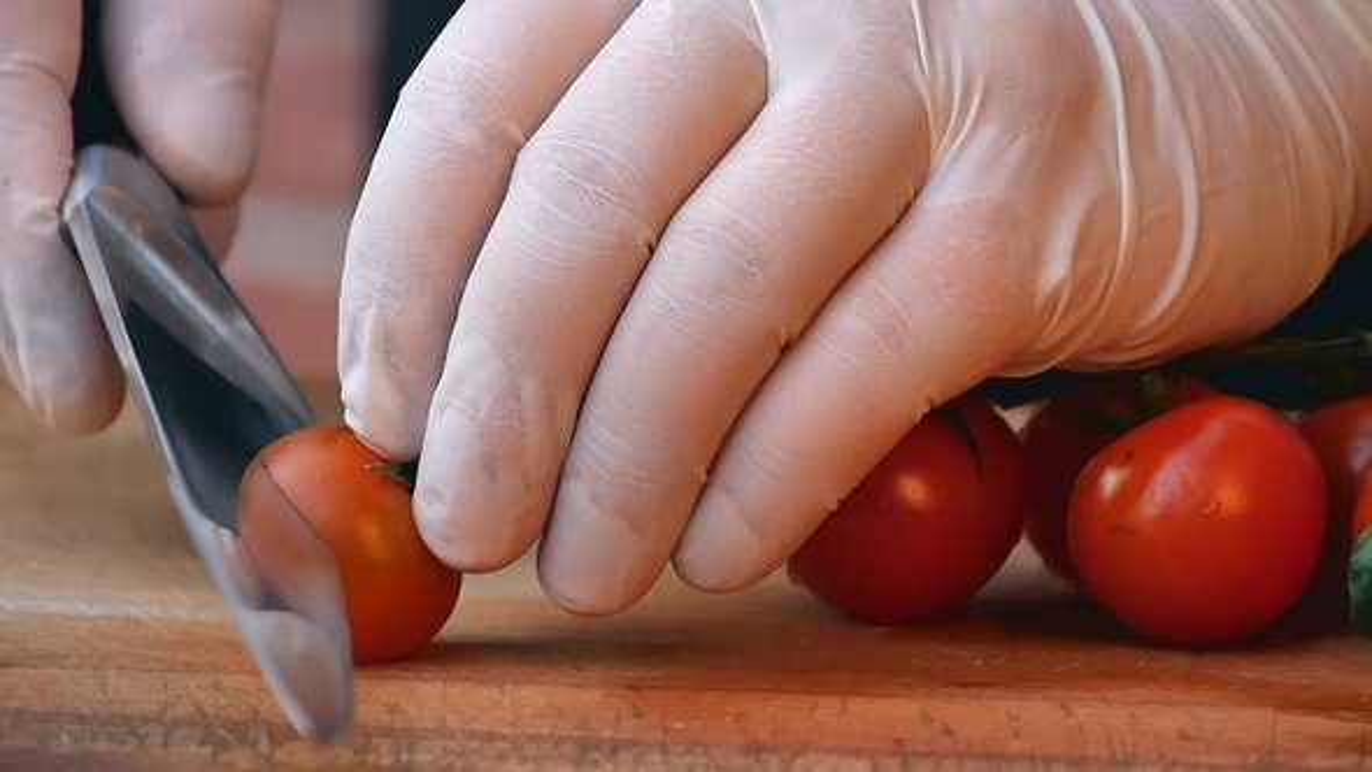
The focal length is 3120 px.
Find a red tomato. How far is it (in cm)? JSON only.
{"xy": [1201, 522], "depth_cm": 39.8}
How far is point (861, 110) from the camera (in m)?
0.39
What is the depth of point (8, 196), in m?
0.44
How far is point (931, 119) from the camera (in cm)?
39.3
